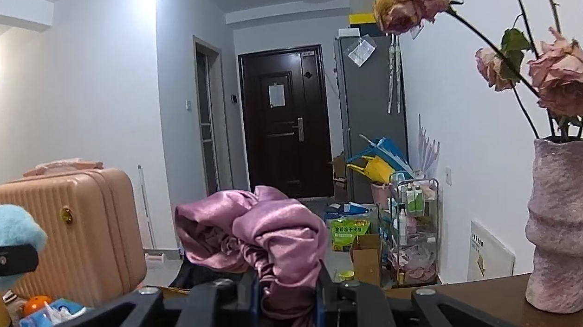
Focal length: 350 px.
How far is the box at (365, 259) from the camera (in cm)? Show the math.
Actual span ~ 17.5 cm
Edges: (351, 259), (380, 260)
Span in the image = sqrt((380 - 351)**2 + (260 - 259)**2) = 29 px
Distance = focal length * actual span / span in the image = 350 * 17.5 / 29 = 211.2 cm
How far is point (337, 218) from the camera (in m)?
2.875
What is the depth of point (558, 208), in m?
0.336
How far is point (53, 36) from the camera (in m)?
2.689
